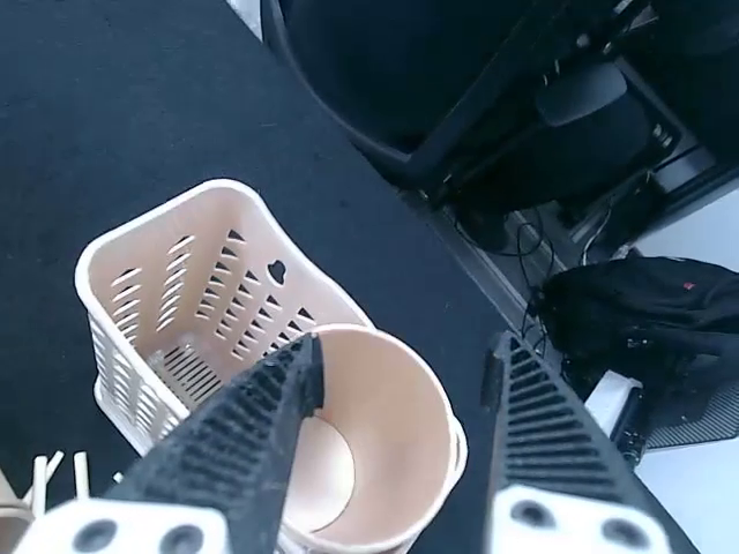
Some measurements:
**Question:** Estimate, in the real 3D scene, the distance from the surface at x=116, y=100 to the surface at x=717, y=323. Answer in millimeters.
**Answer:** about 879 mm

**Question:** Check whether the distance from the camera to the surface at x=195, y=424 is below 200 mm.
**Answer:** yep

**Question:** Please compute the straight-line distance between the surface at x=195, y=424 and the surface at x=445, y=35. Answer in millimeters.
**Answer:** about 619 mm

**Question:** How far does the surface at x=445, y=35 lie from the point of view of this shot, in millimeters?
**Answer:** about 620 mm

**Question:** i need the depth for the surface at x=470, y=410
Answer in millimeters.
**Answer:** about 385 mm

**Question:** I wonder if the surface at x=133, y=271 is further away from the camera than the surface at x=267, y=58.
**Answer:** nope

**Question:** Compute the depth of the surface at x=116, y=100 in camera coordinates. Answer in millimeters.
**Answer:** about 384 mm

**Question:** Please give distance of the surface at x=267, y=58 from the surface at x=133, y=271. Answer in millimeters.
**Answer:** about 307 mm

